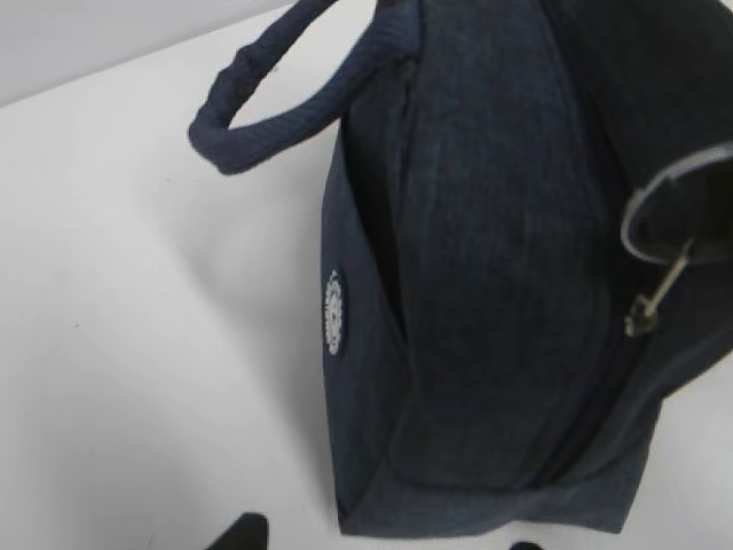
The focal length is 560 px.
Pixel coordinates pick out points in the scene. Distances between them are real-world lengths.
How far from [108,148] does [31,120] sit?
7.1 centimetres

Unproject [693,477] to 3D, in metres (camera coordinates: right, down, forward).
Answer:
(0.175, 0.118, 0.304)

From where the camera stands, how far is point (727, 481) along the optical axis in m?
0.303

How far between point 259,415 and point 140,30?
0.344 meters

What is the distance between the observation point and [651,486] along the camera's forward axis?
300 millimetres

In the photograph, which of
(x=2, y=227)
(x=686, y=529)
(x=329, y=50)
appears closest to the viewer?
(x=686, y=529)

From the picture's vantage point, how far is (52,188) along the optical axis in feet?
1.342

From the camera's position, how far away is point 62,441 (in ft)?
0.991

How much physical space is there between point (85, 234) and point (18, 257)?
4.2 centimetres

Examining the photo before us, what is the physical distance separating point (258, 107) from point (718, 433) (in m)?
0.393

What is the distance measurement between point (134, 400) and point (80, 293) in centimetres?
8.6

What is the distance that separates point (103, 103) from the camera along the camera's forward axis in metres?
0.463

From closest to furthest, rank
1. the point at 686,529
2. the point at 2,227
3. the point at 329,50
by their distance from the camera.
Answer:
the point at 686,529 < the point at 2,227 < the point at 329,50

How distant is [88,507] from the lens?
0.284 metres

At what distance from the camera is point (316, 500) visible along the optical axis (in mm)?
287

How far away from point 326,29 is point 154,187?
241 millimetres

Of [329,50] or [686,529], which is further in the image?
[329,50]

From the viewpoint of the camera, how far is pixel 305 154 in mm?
437

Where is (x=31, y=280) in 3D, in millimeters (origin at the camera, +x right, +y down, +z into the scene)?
(-213, 15, 361)

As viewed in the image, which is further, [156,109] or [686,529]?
[156,109]

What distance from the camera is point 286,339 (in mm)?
342

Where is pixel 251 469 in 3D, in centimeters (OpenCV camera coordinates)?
(-6.0, 11.1, 29.6)

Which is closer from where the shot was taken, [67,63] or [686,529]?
[686,529]
